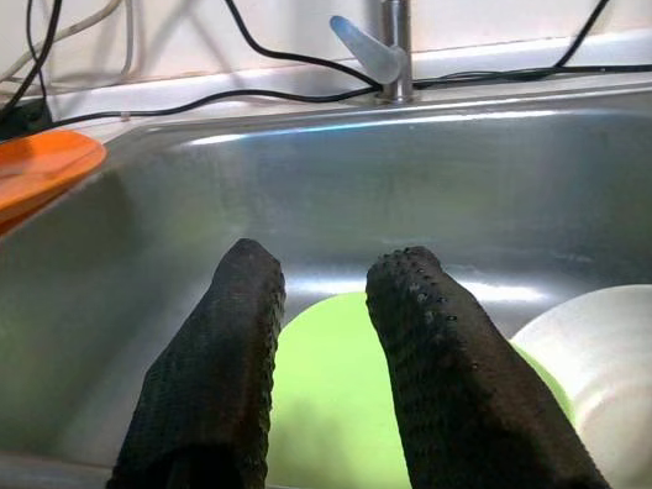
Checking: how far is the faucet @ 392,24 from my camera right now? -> Its depth is about 0.424 metres.
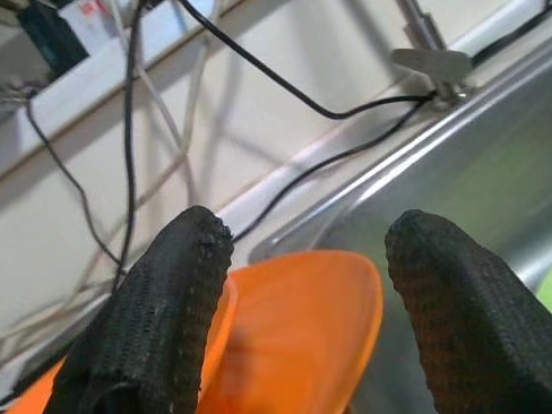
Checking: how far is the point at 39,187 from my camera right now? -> Its depth is about 0.477 metres.
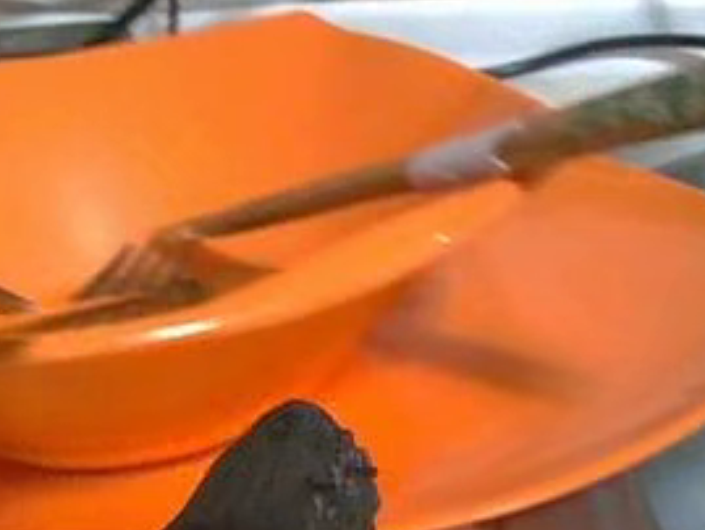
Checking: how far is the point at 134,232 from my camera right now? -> Its depth is about 0.299 metres.
